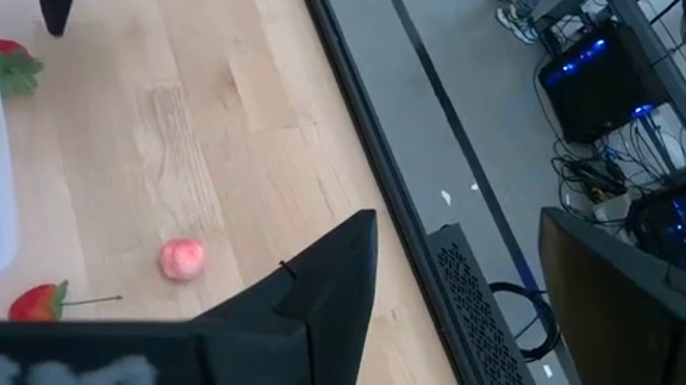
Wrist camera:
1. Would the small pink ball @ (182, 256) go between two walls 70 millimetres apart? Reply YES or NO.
YES
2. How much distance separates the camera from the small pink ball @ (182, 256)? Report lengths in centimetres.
31.4
